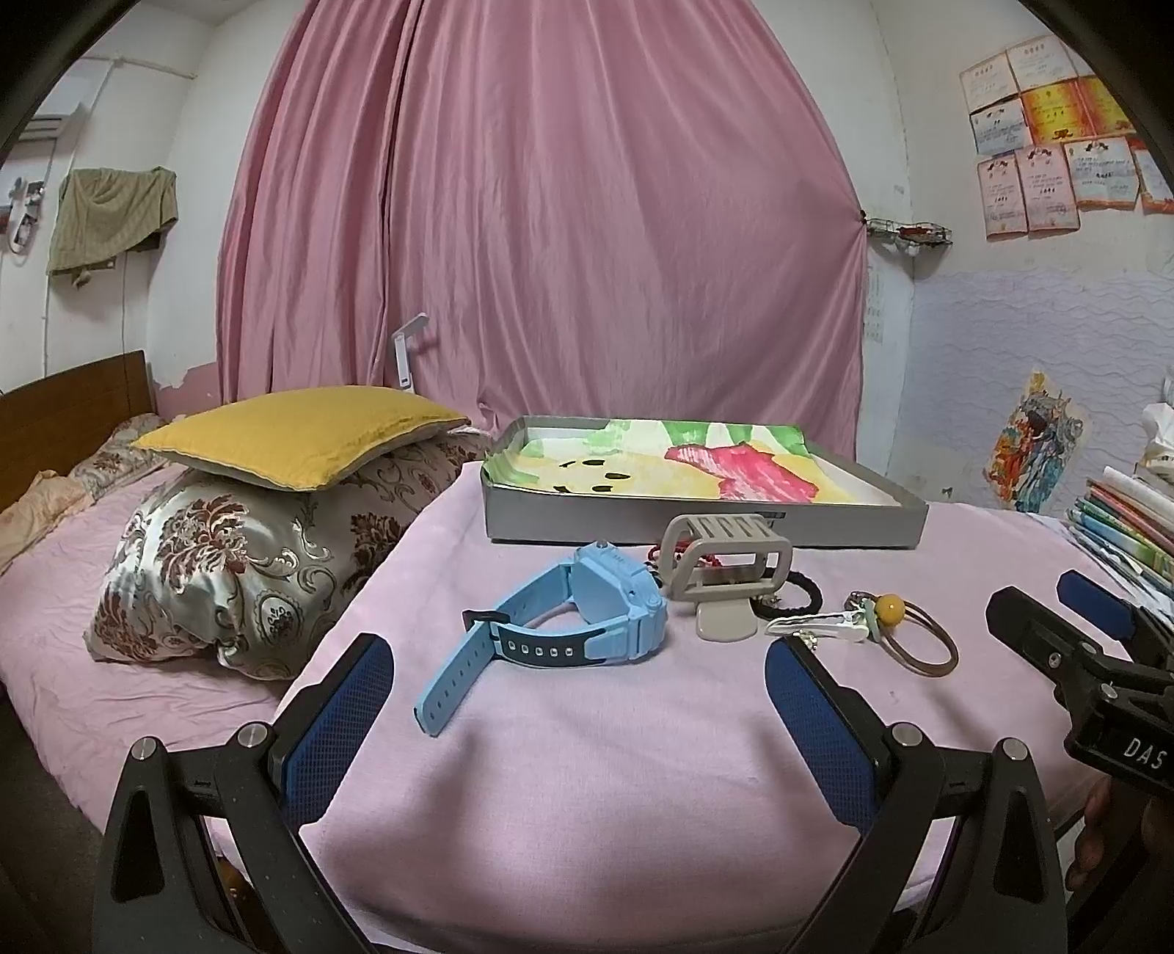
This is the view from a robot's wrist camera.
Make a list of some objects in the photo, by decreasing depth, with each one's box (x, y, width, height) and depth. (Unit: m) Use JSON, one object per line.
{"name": "pink curtain", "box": [219, 0, 646, 455], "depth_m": 1.142}
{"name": "yellow pillow", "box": [132, 386, 336, 105], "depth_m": 0.489}
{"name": "floral pillow", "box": [84, 433, 403, 247], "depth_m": 0.407}
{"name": "gray shallow box", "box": [481, 417, 447, 132], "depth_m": 0.280}
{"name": "black hair tie", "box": [751, 570, 72, 52], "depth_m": 0.216}
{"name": "brown hair tie", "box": [845, 591, 115, 87], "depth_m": 0.191}
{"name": "light blue smartwatch", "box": [414, 542, 253, 195], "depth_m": 0.177}

